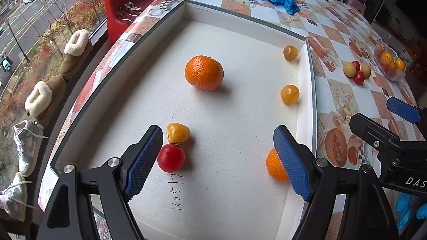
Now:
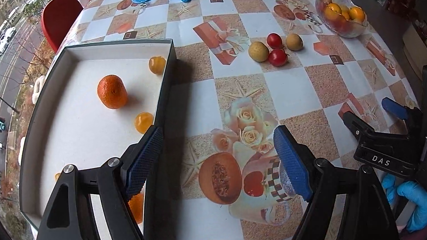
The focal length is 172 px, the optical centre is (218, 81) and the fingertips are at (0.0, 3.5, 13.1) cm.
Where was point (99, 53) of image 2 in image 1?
[221, 21]
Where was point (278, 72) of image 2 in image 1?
[358, 87]
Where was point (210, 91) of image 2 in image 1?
[325, 85]
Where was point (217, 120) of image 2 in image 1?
[333, 106]
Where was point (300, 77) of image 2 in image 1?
[369, 95]
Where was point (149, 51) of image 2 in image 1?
[281, 39]
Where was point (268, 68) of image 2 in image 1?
[352, 83]
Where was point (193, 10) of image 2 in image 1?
[298, 23]
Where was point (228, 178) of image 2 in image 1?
[341, 147]
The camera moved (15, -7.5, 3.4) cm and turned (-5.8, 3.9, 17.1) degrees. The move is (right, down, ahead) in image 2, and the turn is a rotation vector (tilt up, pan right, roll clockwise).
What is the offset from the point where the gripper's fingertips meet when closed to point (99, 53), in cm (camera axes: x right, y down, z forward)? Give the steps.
Same point in image 1: (221, 21)
Lens distortion: too large to triangulate
Estimated depth ≈ 21.8 cm
Right of the camera ≈ -18.3 cm
Down from the camera ≈ -4.4 cm
Offset = (right, down, depth) - fingertips = (-18.3, -4.4, 21.8) - (0.0, 3.5, 13.1) = (-18.3, -7.9, 8.7) cm
If I closed now, would that point be between the fingertips? no
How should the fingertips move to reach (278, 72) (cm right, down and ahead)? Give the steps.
Same point in image 1: (358, 87)
Lens distortion: too large to triangulate
Estimated depth ≈ 21.8 cm
Right of the camera ≈ 8.0 cm
Down from the camera ≈ -1.2 cm
Offset = (right, down, depth) - fingertips = (8.0, -1.2, 21.8) - (0.0, 3.5, 13.1) = (8.0, -4.7, 8.7) cm
If I closed now, would that point be between the fingertips? no
